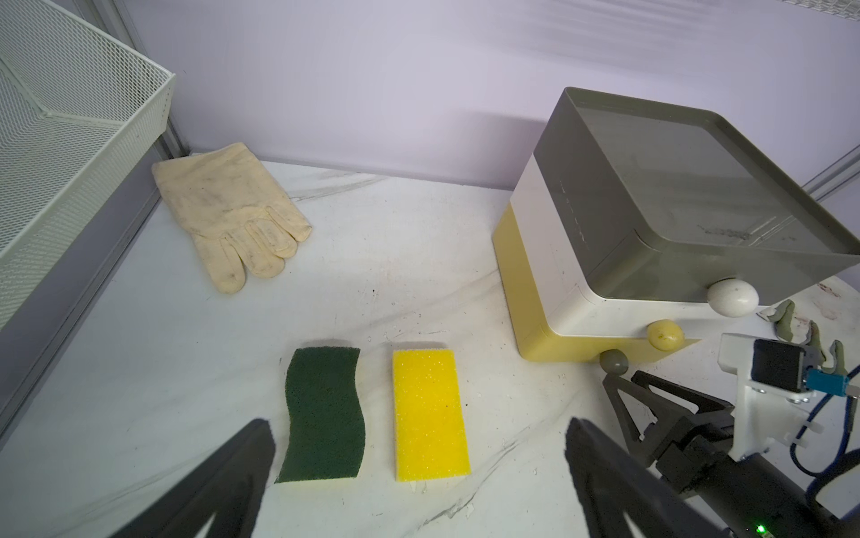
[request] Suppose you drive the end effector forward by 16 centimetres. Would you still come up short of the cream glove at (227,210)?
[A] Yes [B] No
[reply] [A]
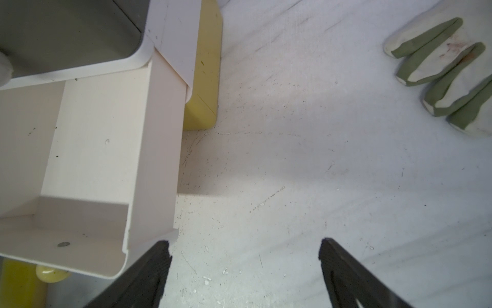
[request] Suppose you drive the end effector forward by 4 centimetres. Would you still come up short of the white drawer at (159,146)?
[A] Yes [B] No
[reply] [A]
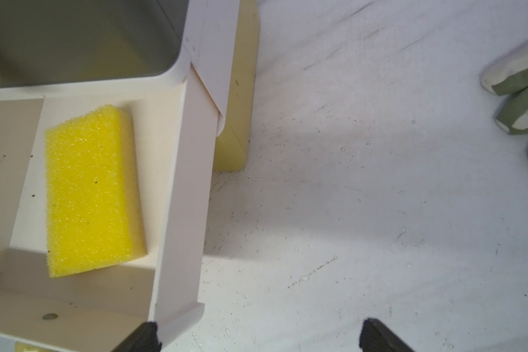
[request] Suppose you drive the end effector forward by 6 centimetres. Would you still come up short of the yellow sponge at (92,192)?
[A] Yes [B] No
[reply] [A]
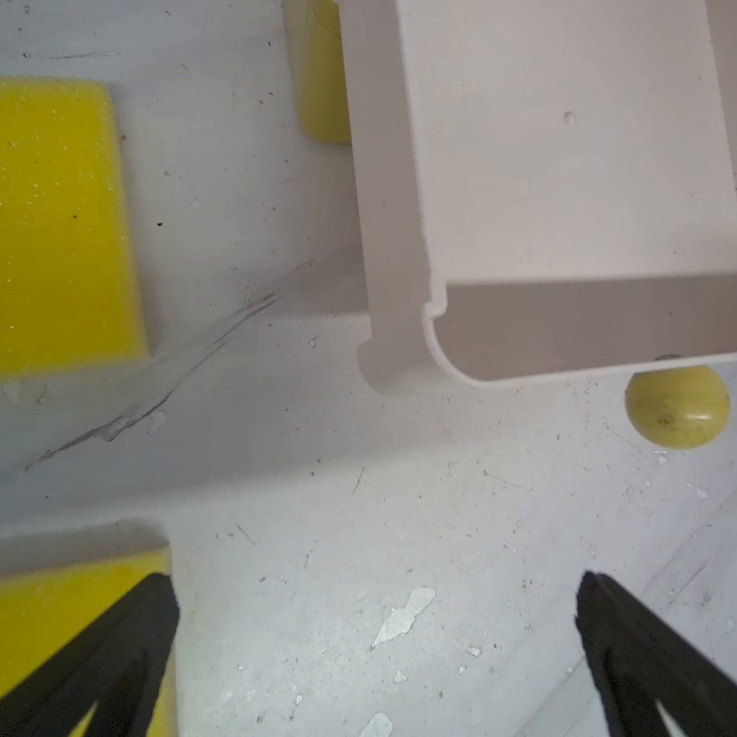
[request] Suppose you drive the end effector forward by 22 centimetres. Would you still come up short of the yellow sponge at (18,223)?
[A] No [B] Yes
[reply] [A]
